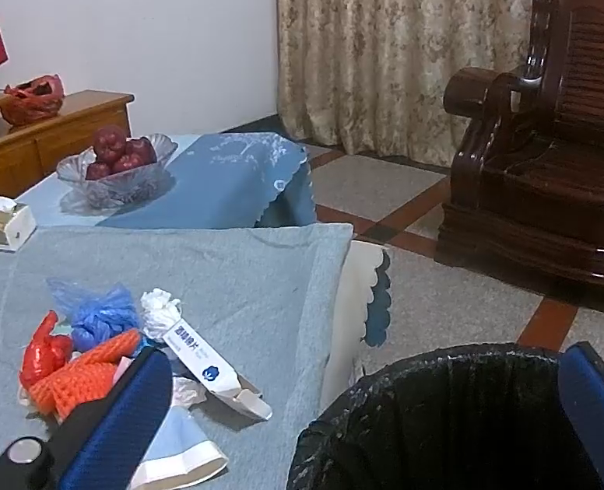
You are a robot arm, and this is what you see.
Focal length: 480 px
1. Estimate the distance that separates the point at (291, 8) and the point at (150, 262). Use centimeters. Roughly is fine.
232
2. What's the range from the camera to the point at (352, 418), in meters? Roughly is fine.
0.40
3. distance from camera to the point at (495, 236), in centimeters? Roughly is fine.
136
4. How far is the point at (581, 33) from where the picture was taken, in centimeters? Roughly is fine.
145
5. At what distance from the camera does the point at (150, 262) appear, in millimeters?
693
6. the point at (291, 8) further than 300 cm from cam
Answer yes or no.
No.
